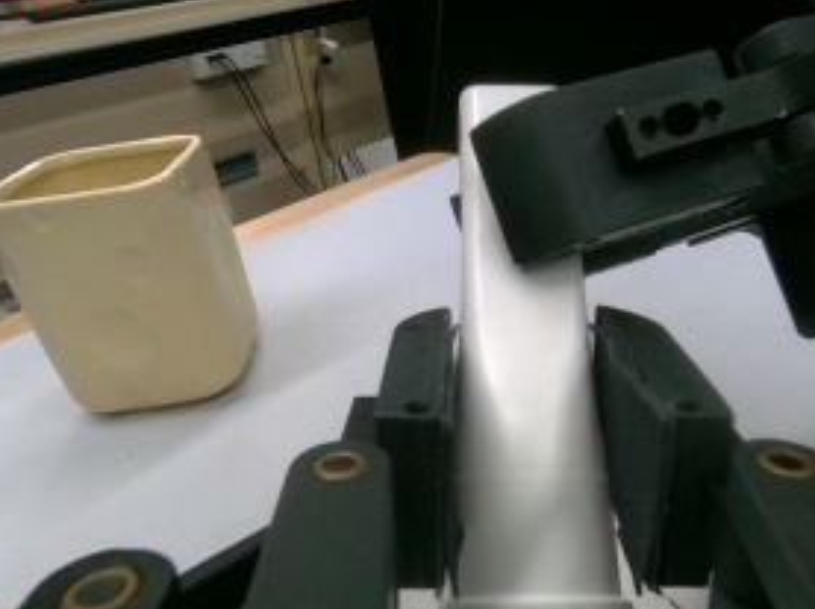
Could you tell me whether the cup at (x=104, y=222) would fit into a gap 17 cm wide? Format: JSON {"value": true}
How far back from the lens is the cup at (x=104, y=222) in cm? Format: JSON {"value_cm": 24.8}
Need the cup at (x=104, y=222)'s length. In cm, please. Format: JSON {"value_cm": 13.6}
